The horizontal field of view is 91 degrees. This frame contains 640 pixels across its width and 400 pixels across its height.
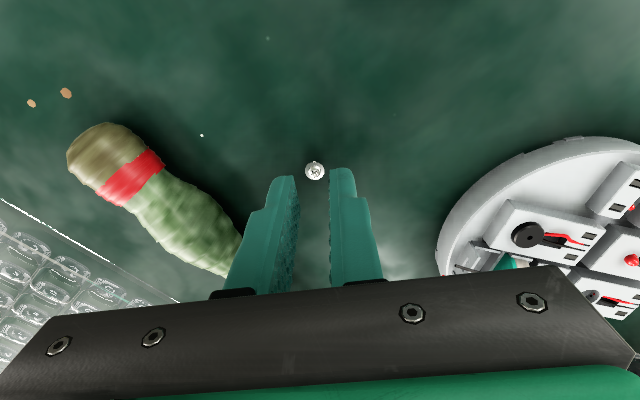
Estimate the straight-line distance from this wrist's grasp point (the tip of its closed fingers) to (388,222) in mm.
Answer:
56

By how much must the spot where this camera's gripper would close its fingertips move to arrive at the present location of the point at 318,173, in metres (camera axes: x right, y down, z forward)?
(0.002, -0.008, 0.006)

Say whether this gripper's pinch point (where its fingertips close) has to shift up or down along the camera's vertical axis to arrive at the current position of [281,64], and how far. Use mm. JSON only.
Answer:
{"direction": "up", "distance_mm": 56}

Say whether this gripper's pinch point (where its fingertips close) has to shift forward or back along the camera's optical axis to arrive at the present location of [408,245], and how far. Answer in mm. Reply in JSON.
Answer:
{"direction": "forward", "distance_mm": 41}

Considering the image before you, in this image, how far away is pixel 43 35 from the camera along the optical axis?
137 mm

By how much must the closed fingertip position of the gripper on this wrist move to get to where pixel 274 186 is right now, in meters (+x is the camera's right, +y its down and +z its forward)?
(-0.018, -0.001, -0.013)

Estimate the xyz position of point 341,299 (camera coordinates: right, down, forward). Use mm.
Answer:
(4, 20, 63)

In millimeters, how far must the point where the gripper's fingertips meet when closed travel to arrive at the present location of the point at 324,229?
42

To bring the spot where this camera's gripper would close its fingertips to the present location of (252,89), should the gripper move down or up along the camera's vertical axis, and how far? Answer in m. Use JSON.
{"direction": "up", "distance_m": 0.047}

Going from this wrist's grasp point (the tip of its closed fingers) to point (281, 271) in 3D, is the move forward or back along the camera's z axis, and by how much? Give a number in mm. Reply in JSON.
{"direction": "back", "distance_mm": 53}

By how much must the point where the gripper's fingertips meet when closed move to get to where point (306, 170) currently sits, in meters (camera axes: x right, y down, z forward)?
(-0.004, -0.010, 0.007)

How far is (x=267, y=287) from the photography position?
87mm

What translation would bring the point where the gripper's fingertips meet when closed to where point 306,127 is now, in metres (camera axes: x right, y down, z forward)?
(-0.004, -0.031, 0.003)

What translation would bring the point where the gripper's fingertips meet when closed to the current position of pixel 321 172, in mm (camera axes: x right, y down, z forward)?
(3, -9, 8)

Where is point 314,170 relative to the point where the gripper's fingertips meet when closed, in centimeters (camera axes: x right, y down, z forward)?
(0.0, -1.0, 0.5)

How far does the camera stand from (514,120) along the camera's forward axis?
152mm

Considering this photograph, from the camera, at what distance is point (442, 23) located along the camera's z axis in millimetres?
132
